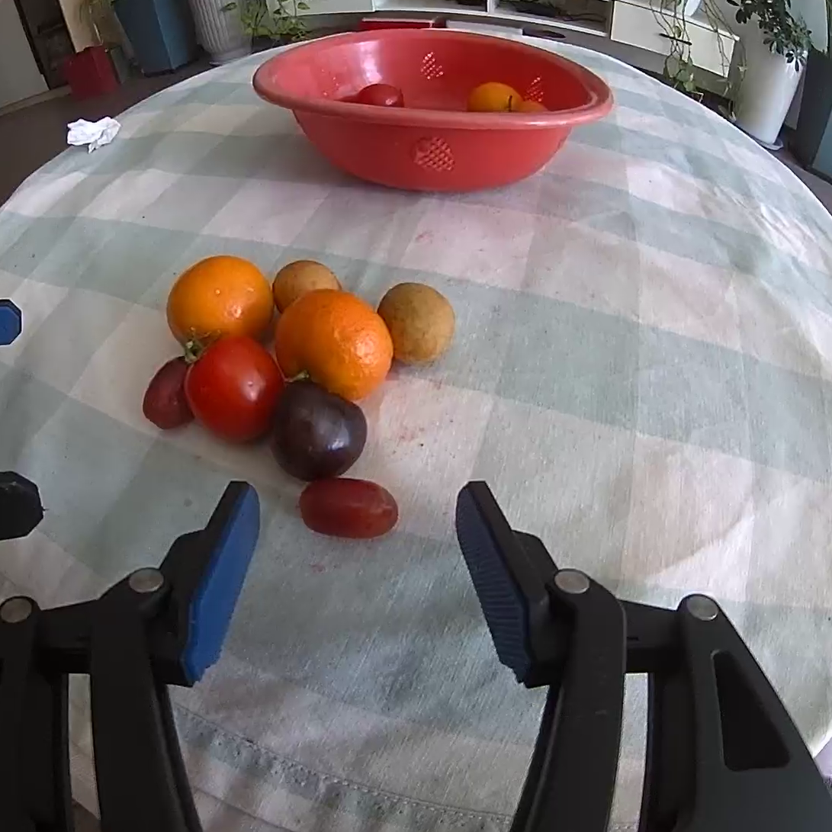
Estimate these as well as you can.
Taking the red tomato at pixel (x=236, y=382) as reference, does the red colander bowl at pixel (x=430, y=144) lie to the right or left of it in the picture?
Right

Considering only the image's vertical axis, to reach the small red oval fruit at pixel (x=337, y=505), which way does the red colander bowl at pixel (x=430, y=144) need to move?
Down

As the frame is displayed, does the red colander bowl at pixel (x=430, y=144) sit down or up from the red tomato at pixel (x=236, y=382)?
Up

